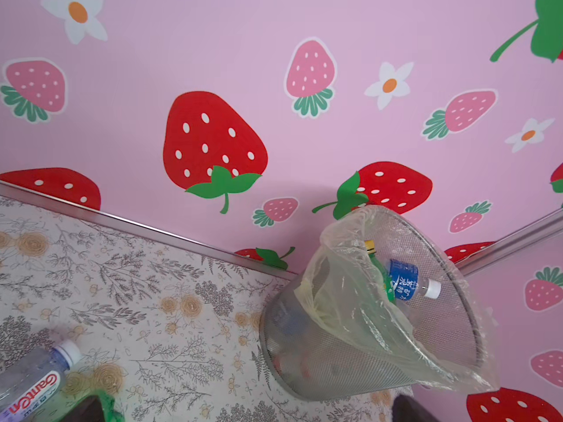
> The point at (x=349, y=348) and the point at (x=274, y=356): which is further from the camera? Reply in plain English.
Looking at the point at (x=349, y=348) and the point at (x=274, y=356), the one further back is the point at (x=274, y=356).
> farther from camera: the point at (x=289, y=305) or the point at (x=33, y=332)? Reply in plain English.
Of the point at (x=289, y=305) and the point at (x=33, y=332), the more distant from the viewpoint is the point at (x=289, y=305).
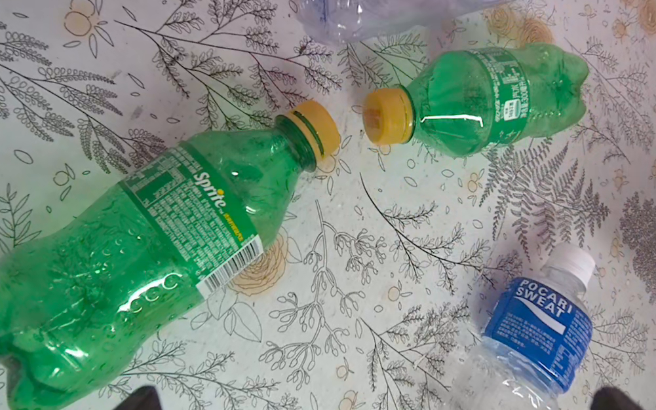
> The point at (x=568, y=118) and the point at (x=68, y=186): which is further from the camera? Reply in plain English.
Looking at the point at (x=568, y=118) and the point at (x=68, y=186), the one further back is the point at (x=568, y=118).
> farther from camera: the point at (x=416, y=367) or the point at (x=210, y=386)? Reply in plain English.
Of the point at (x=416, y=367) and the point at (x=210, y=386), the more distant from the viewpoint is the point at (x=416, y=367).
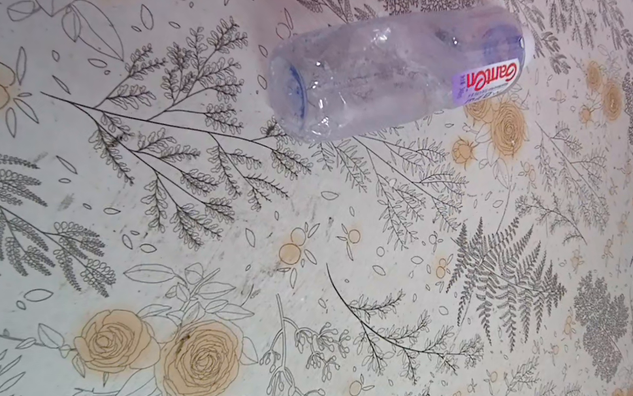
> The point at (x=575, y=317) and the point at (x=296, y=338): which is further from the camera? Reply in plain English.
Looking at the point at (x=575, y=317) and the point at (x=296, y=338), the one further back is the point at (x=575, y=317).
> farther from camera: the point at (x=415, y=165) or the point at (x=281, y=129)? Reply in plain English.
Of the point at (x=415, y=165) and the point at (x=281, y=129), the more distant from the viewpoint is the point at (x=415, y=165).
